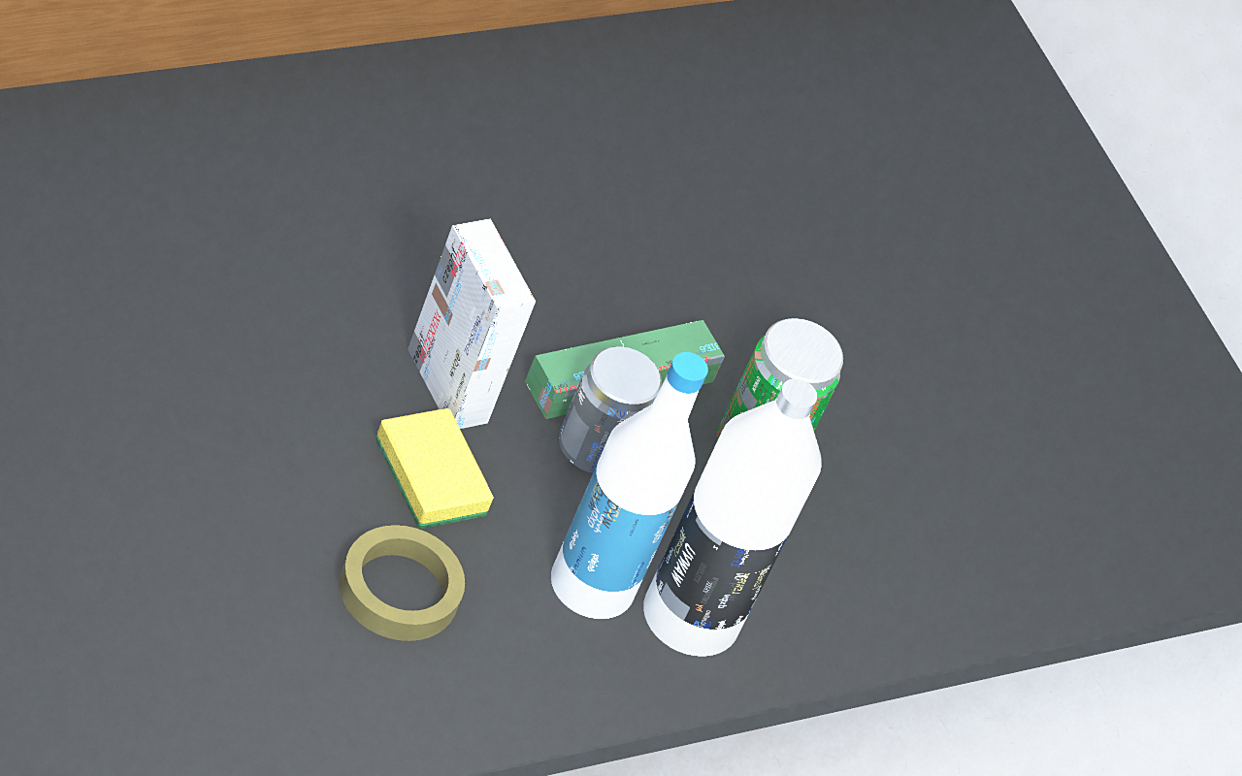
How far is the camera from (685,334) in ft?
11.507

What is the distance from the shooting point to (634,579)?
3.289 meters

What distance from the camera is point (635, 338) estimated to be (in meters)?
3.487

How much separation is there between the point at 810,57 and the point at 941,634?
0.707 metres

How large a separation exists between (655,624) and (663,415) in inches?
9.81

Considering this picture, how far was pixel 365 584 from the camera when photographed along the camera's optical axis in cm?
324.5

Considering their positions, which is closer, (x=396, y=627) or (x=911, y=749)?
(x=396, y=627)

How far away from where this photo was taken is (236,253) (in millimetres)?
3474

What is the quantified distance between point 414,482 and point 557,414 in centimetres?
18.3

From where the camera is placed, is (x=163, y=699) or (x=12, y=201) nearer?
(x=163, y=699)

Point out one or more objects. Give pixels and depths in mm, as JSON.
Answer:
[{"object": "bottle", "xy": [630, 499], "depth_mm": 3198}]

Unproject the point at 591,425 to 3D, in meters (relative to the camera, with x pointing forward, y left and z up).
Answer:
(3.374, 0.026, -0.033)

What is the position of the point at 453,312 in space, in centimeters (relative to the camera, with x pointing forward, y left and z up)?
(336.0, 14.6, 6.6)

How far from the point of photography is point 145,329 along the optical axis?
3388 mm

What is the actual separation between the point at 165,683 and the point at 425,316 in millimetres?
447

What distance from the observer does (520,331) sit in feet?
10.922

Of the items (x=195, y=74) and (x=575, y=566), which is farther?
(x=195, y=74)

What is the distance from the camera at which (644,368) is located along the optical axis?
3376 millimetres
